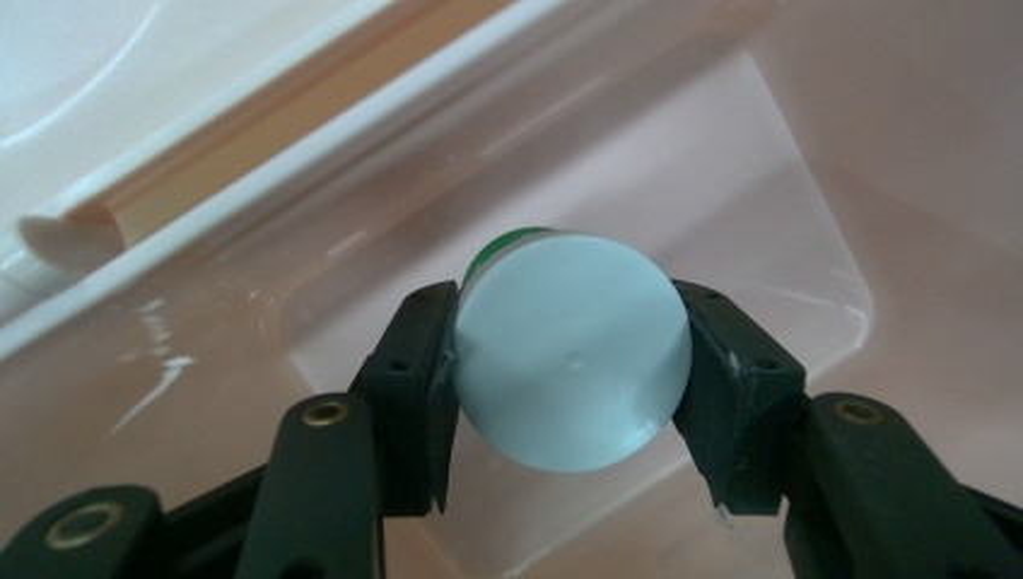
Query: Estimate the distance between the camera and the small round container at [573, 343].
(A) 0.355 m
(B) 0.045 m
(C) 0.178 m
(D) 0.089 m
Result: (D)
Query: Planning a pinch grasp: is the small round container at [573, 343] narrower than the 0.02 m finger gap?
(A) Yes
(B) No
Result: (B)
